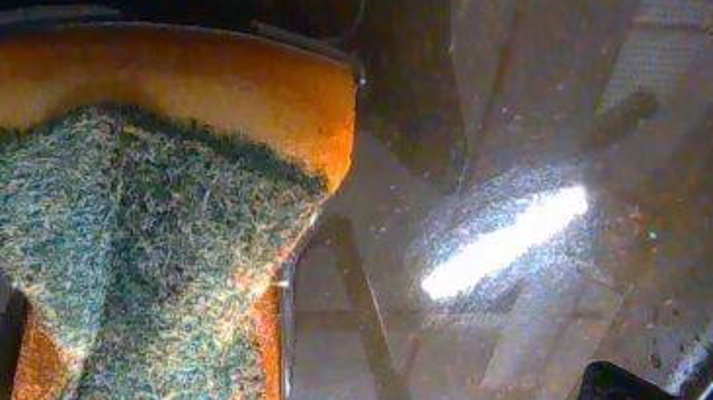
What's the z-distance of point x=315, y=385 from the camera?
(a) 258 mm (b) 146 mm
b
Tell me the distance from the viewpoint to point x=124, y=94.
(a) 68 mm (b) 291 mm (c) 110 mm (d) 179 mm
a
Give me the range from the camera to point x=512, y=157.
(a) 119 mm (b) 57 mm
a
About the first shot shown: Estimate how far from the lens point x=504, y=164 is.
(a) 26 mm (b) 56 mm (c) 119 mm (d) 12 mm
c
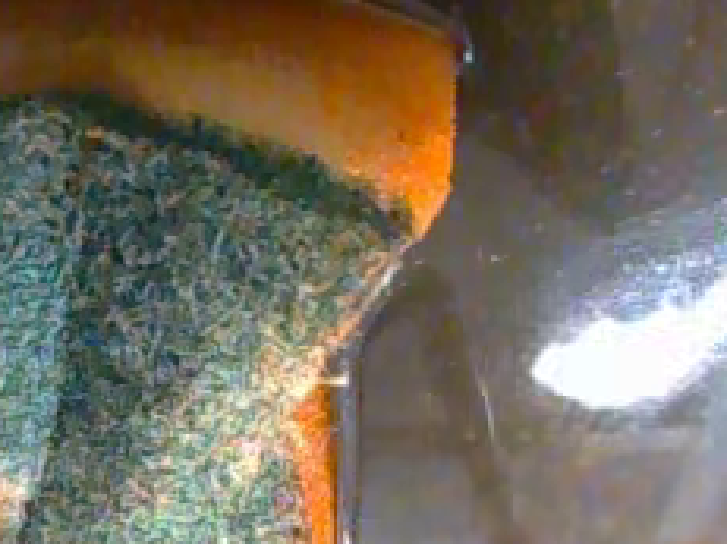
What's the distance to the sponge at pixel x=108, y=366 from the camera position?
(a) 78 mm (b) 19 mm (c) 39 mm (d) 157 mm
a
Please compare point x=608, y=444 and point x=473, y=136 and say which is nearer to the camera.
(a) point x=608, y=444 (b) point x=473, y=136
b
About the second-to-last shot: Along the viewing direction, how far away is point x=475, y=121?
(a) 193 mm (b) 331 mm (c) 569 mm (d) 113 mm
d
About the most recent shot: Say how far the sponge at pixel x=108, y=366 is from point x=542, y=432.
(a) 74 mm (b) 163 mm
a
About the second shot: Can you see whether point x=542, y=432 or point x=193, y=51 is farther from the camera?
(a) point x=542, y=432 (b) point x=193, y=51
a
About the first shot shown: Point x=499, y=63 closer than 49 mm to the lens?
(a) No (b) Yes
a
